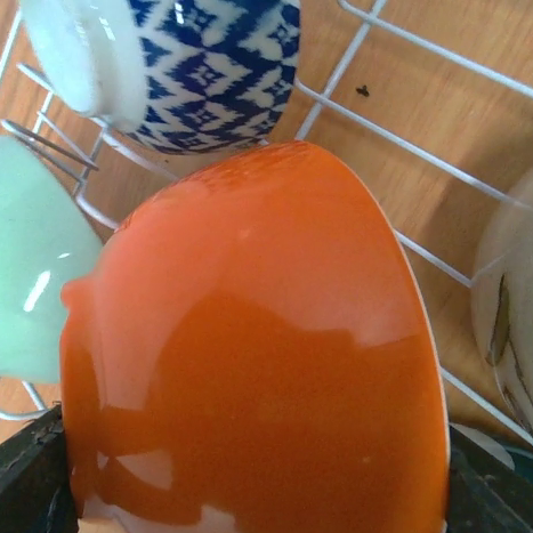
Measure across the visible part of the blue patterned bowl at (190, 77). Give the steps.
True span ≈ 8.9 cm
Edge pixels: (48, 77), (293, 77)
Span in the image = 293 − 48 = 245 px
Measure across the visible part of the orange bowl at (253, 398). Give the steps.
True span ≈ 6.7 cm
Edge pixels: (62, 344), (433, 344)
Span in the image = 433 − 62 = 371 px
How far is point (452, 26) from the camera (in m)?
0.165
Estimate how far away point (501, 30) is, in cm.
15.6
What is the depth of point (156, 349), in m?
0.077
